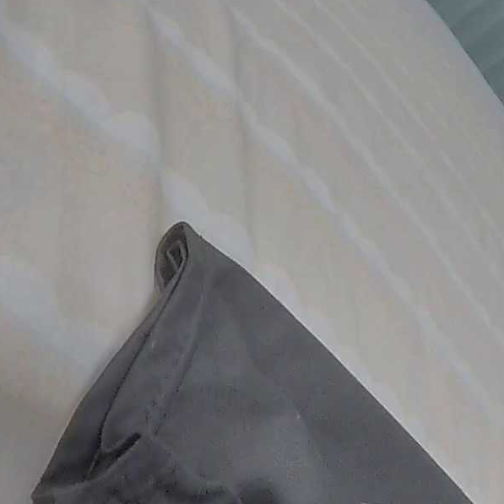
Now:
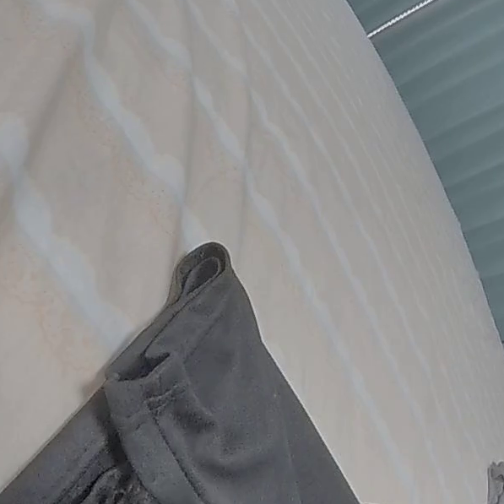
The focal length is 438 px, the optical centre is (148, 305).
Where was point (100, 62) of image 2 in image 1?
[20, 23]
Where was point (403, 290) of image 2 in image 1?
[461, 199]
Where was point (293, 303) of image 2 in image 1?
[331, 251]
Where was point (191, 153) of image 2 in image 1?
[163, 100]
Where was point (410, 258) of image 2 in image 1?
[463, 159]
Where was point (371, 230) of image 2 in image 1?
[412, 138]
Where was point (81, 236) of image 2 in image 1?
[26, 247]
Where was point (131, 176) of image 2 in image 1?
[84, 150]
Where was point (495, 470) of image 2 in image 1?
out of view
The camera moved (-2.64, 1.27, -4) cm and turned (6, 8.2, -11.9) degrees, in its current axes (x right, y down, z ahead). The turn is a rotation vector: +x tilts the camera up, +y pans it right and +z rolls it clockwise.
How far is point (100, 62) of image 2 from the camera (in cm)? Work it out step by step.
Same point in image 1: (20, 23)
Lens distortion: too large to triangulate
Depth by eye: about 19.5 cm
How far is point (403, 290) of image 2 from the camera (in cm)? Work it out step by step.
Same point in image 1: (461, 199)
Lens distortion: too large to triangulate
Depth by eye: about 44.0 cm
